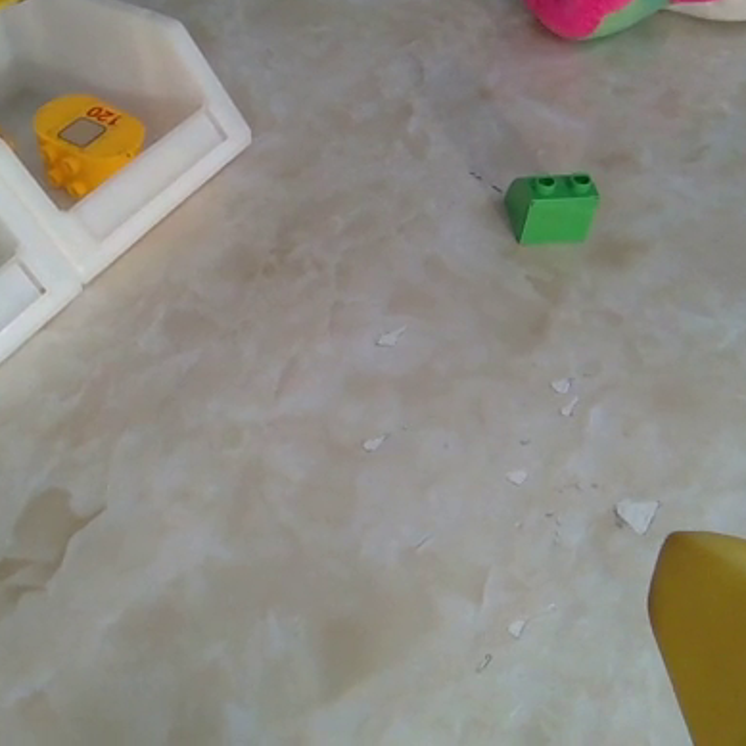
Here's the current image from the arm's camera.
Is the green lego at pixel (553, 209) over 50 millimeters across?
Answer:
No
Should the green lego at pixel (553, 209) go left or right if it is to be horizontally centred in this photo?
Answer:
left
